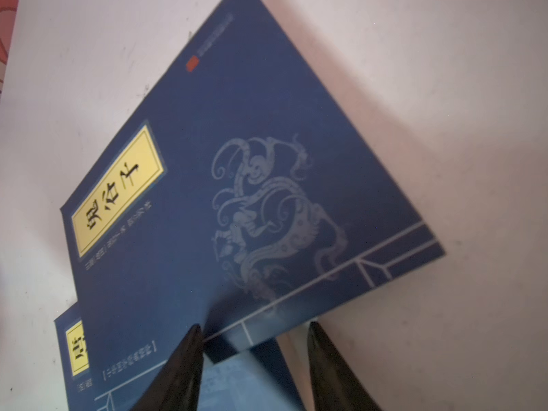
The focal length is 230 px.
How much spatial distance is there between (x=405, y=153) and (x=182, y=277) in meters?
0.11

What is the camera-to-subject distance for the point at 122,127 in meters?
0.14

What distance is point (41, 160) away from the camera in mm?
215

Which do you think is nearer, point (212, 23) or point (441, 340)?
point (441, 340)

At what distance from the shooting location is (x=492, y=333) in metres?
0.08

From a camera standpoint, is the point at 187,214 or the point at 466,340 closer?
the point at 466,340

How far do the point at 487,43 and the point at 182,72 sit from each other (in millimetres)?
130

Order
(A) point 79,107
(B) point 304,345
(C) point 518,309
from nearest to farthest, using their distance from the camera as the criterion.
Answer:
1. (C) point 518,309
2. (B) point 304,345
3. (A) point 79,107

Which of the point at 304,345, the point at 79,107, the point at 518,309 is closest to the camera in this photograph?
the point at 518,309

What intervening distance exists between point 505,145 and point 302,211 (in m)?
0.07

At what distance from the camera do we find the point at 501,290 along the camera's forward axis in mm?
77

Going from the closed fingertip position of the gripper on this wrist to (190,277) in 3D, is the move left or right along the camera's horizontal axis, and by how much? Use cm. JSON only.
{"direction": "left", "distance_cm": 3.4}

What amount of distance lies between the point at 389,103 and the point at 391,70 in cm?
1.2

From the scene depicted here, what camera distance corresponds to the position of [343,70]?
0.316 feet

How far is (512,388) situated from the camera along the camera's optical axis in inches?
2.95

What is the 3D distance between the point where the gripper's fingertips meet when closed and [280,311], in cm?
1.4

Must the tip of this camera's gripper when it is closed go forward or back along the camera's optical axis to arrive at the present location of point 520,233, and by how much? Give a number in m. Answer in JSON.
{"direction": "back", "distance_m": 0.019}

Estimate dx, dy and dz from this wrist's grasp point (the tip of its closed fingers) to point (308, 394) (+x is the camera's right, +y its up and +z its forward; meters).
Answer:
(0.020, -0.022, 0.001)

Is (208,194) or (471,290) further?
(208,194)

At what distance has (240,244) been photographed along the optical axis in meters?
0.10

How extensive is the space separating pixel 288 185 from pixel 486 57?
0.247 ft

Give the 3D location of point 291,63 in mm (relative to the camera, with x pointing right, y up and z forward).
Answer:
(7, 54, 95)

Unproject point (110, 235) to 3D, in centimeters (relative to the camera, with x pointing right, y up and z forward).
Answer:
(-10.5, -1.8, 14.0)

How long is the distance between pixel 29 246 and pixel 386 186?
0.32 metres

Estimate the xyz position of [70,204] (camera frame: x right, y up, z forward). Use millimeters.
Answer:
(-158, 0, 167)

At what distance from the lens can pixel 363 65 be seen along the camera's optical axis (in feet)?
0.31

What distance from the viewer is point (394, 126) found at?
3.52 inches
